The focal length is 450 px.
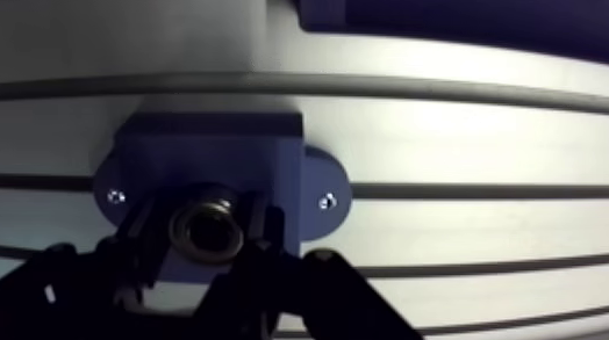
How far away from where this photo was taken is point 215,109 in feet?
0.61

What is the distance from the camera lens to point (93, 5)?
6.34 inches

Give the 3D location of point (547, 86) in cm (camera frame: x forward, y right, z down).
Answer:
(18.2, 11.3, -3.8)

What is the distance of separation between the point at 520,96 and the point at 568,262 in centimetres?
12.1

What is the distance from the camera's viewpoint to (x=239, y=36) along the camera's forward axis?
17.1 cm

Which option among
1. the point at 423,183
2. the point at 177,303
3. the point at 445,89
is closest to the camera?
the point at 445,89

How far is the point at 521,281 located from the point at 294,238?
0.15 m

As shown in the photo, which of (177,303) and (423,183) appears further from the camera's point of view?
(177,303)

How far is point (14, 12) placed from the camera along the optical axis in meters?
0.16

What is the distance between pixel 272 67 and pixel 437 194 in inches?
3.96

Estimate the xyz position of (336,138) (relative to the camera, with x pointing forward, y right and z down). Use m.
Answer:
(0.193, 0.014, -0.014)

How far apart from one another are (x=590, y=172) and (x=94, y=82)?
0.829 ft

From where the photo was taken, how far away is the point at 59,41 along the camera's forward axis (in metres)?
0.17

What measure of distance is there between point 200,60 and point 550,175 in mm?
177

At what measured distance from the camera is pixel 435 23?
0.16m

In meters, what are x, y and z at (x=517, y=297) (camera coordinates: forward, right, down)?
(0.244, 0.132, 0.078)

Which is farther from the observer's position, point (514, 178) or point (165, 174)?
point (514, 178)

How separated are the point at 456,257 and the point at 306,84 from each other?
12.2 cm

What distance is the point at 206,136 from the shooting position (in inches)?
6.51

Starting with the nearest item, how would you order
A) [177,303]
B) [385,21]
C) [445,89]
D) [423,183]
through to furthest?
[385,21], [445,89], [423,183], [177,303]

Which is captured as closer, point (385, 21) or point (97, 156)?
point (385, 21)

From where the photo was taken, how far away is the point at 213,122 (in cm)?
17.6

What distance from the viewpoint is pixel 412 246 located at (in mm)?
221
